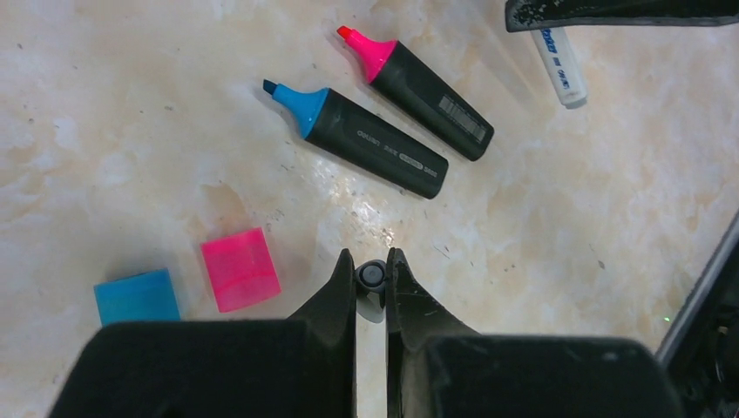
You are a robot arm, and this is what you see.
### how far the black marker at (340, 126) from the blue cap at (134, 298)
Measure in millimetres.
109 millimetres

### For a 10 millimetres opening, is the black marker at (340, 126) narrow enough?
no

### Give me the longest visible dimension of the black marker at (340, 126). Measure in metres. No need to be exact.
0.10 metres

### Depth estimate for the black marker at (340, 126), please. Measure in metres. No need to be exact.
0.17 metres

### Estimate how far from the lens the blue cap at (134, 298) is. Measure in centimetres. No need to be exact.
14 centimetres

